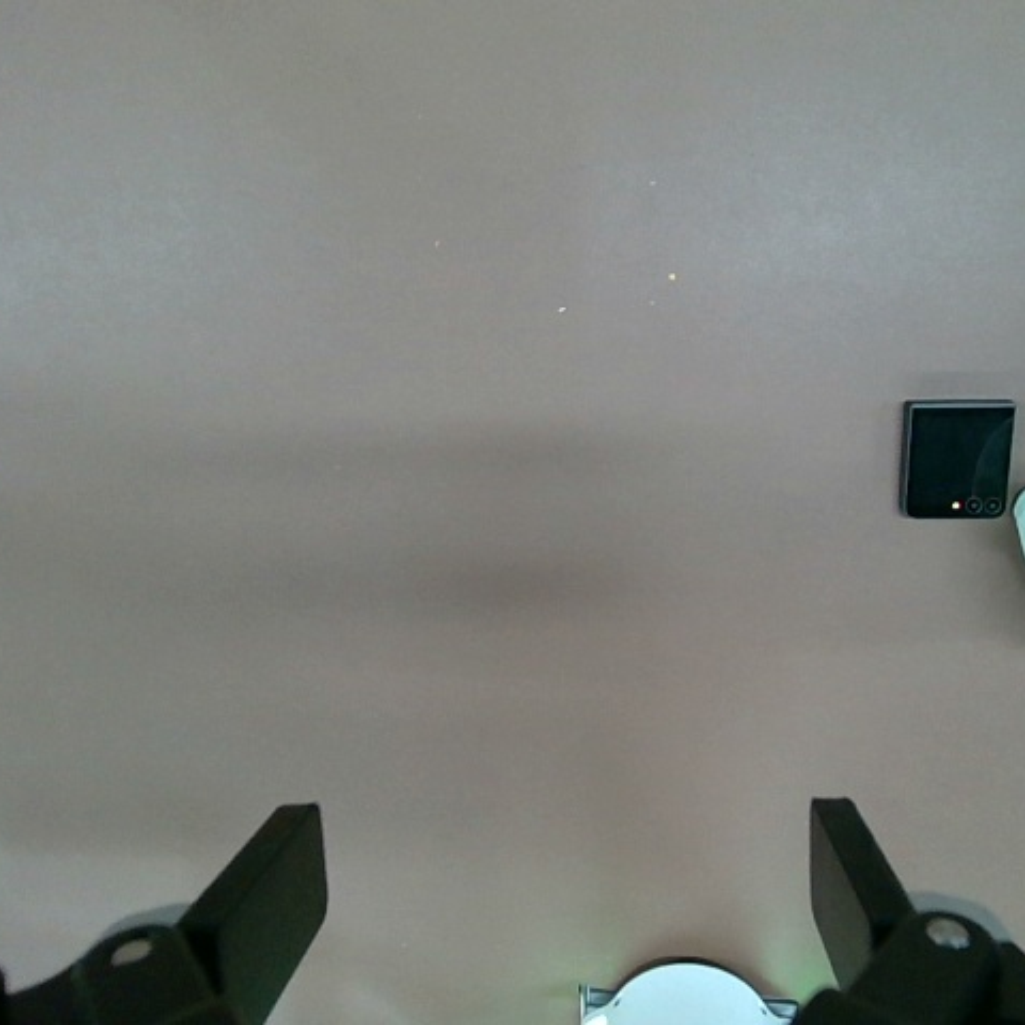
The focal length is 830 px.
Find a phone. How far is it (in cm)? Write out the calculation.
Pixel: (955, 438)
Opposite edges: (958, 400), (958, 517)
Span in the image = 517 - 400 = 117 px
True span: about 8.5 cm
Depth = focal length * true span / span in the image = 830 * 8.5 / 117 = 60.3 cm
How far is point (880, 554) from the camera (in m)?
0.61
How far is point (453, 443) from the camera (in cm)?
61.5
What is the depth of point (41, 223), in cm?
59.6
